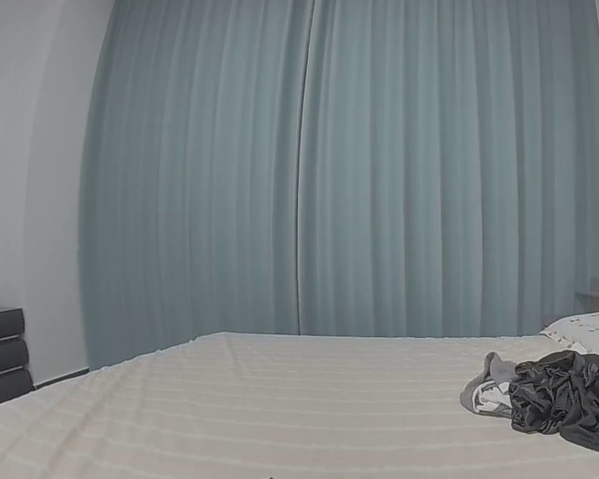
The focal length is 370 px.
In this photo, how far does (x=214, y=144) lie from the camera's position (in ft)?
7.642

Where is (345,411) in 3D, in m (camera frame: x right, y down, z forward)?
(0.083, 0.374, 0.770)

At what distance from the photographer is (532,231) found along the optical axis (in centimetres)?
169.8

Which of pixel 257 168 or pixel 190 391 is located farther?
pixel 257 168

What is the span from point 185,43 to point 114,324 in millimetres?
1860

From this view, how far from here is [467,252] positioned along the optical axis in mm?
1797

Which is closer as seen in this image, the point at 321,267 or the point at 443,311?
the point at 443,311

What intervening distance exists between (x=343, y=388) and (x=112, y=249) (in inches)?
84.50

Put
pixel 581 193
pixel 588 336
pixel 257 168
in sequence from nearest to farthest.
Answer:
1. pixel 588 336
2. pixel 581 193
3. pixel 257 168

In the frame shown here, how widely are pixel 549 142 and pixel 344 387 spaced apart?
1698 millimetres

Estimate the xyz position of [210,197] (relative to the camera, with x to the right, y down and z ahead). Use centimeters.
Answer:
(-52.3, -24.7, 231.2)

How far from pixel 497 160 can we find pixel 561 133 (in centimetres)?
41.1

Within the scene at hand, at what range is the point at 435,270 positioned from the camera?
184.7 centimetres

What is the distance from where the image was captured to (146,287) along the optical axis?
244.9 centimetres

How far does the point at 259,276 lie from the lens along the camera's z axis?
2.169m

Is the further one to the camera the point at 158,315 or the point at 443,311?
the point at 158,315

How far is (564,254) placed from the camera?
1637 mm

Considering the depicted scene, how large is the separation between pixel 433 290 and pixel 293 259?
2.536 ft

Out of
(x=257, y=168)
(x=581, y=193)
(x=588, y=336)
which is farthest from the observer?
(x=257, y=168)

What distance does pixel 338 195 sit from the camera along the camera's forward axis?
205.0cm

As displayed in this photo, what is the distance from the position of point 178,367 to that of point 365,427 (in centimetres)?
77.7

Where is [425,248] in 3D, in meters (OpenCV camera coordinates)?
(0.639, 0.038, 1.875)

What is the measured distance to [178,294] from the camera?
2360 millimetres
